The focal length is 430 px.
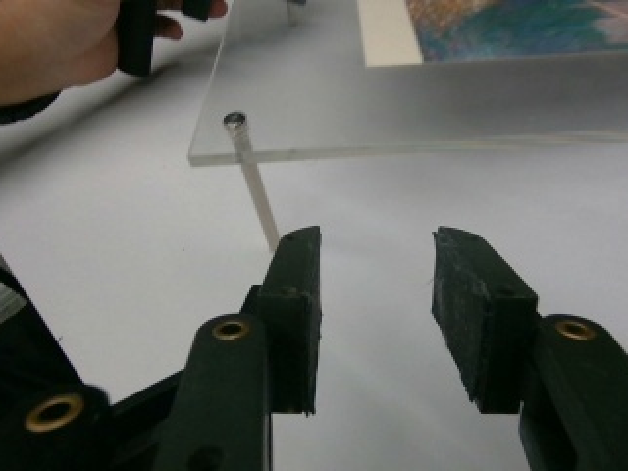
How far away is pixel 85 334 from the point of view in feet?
0.65

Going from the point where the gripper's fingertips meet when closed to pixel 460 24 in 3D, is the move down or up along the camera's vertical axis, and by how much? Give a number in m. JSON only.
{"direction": "up", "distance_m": 0.098}

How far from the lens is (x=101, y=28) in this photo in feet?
0.92

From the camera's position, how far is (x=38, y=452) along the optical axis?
51 mm

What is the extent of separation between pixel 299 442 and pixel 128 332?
0.09 metres

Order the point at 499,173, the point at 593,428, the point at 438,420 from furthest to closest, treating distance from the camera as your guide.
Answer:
1. the point at 499,173
2. the point at 438,420
3. the point at 593,428

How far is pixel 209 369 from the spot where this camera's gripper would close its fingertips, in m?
0.06

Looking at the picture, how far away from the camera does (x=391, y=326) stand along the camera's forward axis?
157mm

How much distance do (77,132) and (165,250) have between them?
16.9 centimetres

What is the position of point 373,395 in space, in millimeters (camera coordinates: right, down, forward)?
(20, 54, 143)

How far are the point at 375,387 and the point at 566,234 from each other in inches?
3.71

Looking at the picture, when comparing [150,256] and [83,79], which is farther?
[83,79]

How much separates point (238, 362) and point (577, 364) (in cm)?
4.8

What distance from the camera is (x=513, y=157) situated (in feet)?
0.62

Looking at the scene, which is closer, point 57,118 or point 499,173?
point 499,173

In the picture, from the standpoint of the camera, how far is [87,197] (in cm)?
26.6

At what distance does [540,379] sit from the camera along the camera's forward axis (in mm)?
64

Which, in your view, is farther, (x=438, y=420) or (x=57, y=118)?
(x=57, y=118)

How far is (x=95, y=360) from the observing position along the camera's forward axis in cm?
18.7

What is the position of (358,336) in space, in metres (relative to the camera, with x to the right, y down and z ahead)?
(0.017, 0.038, 0.158)

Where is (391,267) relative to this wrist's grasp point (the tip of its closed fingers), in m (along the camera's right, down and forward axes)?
(0.015, 0.007, 0.061)

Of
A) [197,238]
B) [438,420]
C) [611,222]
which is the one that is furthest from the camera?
[197,238]

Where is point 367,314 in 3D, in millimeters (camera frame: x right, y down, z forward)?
(21, 30, 163)

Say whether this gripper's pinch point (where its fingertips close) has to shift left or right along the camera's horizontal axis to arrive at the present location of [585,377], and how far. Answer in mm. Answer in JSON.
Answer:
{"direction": "right", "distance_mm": 20}

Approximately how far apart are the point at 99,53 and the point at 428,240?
0.875 feet

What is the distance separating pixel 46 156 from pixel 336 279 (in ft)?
0.83

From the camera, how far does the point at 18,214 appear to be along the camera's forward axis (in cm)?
27.6
